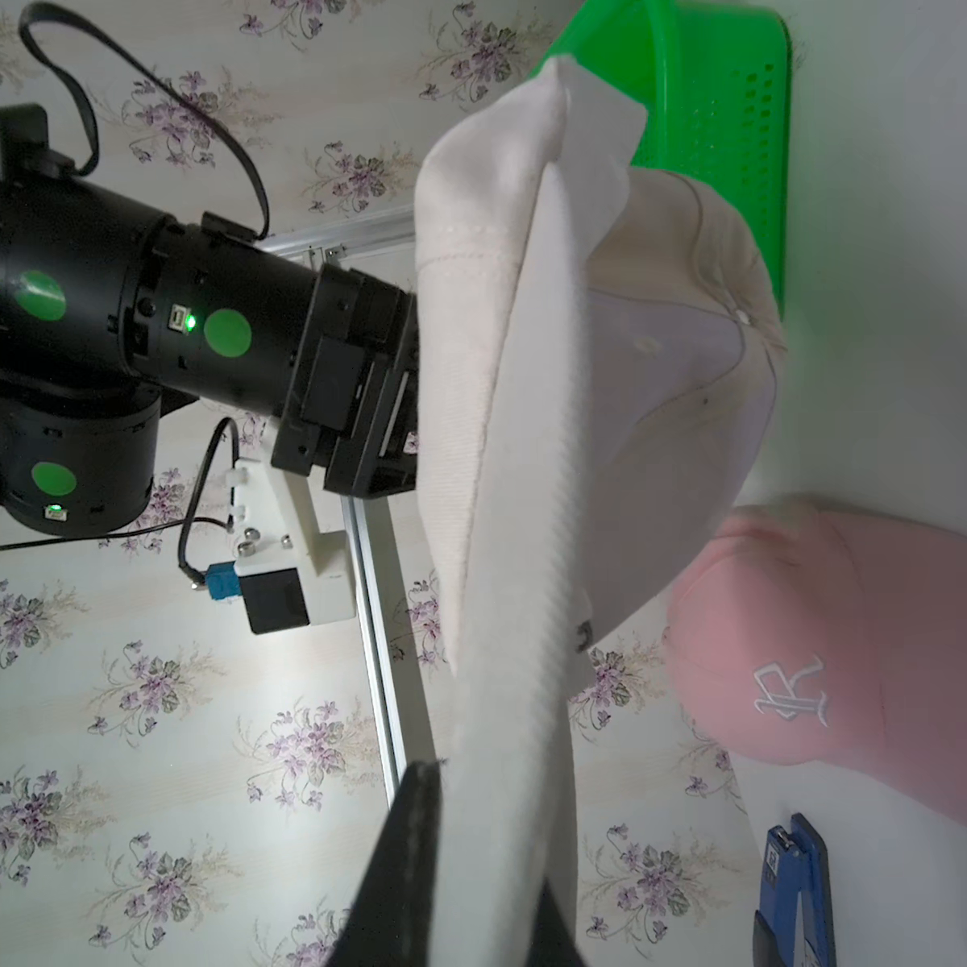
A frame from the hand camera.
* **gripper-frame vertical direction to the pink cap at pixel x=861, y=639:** down
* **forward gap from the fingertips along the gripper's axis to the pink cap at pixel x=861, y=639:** 0.171 m
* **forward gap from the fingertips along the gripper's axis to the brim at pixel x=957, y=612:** 0.144 m
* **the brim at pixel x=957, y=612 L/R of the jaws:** right
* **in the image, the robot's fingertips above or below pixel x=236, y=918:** above
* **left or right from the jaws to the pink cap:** right
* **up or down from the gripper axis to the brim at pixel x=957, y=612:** down
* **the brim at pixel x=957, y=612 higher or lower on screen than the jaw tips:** higher
